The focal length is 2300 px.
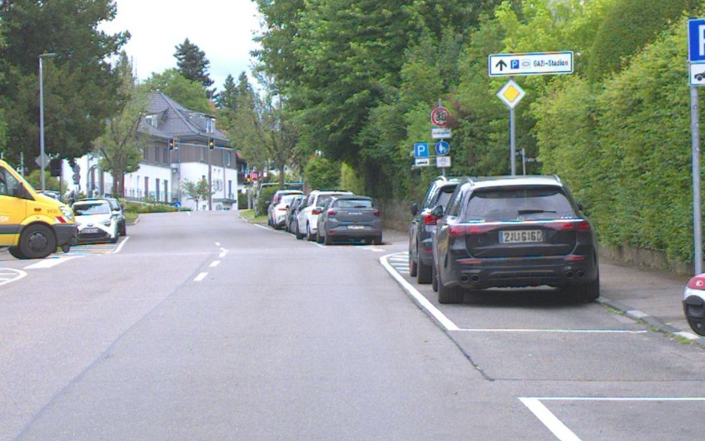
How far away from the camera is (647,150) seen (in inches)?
1322

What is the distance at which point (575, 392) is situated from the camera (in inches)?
635

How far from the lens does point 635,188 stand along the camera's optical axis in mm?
36956

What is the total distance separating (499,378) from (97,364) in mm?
3239

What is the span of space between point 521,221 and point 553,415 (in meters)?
11.9

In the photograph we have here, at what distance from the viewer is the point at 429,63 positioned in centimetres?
7712

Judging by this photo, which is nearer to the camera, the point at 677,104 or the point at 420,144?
the point at 677,104

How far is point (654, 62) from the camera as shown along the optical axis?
117ft

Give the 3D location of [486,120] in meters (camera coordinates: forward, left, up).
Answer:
(68.92, -4.00, 2.98)

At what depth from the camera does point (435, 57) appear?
78276 mm

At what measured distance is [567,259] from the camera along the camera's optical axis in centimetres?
2649

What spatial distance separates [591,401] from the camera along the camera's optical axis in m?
15.5

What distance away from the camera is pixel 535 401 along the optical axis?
15.5 m

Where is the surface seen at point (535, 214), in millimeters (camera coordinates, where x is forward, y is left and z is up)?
(26455, -2106, 76)

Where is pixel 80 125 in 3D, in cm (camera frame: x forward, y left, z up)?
(7936, 938, 326)

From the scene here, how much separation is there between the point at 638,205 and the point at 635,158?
1204 millimetres

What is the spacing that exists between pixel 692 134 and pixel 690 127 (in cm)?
49

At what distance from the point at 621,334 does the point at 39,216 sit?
1152 inches

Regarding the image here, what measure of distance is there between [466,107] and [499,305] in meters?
42.5
